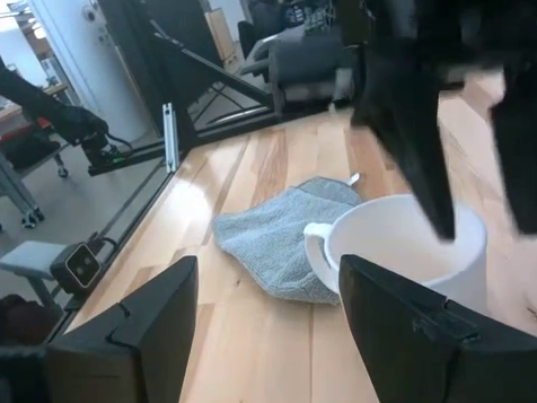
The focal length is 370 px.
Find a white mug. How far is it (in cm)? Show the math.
Location: (381, 231)
Endpoints: (304, 233), (485, 260)
Apparent size = sqrt((485 - 304)^2 + (260 - 233)^2) = 183 px
Physical size ≈ 11.1 cm
Depth = focal length * physical size / apparent size = 370 * 11.1 / 183 = 22.4 cm
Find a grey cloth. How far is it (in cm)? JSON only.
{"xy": [258, 233], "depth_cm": 40.1}
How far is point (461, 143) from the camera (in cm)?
44.6
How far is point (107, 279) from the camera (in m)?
0.46
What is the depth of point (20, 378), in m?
0.04
